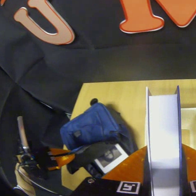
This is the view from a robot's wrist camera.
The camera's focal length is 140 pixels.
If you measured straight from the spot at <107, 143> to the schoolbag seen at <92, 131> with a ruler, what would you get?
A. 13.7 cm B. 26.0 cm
A
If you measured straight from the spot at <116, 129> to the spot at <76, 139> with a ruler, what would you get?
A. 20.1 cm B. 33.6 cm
A
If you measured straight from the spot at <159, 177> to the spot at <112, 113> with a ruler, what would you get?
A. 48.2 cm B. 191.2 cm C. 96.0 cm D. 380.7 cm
A
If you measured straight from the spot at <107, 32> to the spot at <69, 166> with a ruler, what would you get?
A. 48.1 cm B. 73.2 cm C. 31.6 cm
A
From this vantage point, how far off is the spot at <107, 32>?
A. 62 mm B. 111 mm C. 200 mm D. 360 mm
D
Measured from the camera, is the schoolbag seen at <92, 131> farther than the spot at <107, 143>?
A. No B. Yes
B
